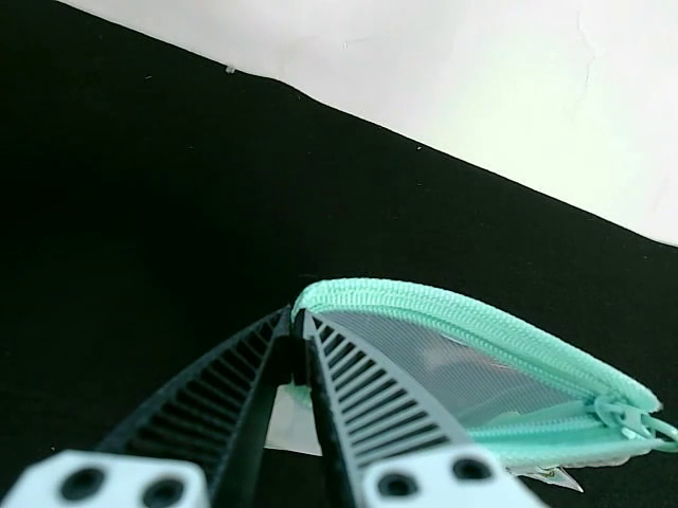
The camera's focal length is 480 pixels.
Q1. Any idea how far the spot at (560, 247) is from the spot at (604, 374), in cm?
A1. 9.5 cm

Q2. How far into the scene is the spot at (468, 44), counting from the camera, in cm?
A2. 26.8 cm

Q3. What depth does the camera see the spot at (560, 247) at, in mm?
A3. 249 mm

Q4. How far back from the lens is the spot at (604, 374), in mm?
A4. 168 mm

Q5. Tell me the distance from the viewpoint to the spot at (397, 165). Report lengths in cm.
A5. 24.4 cm

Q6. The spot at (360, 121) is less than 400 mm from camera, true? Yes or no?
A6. yes

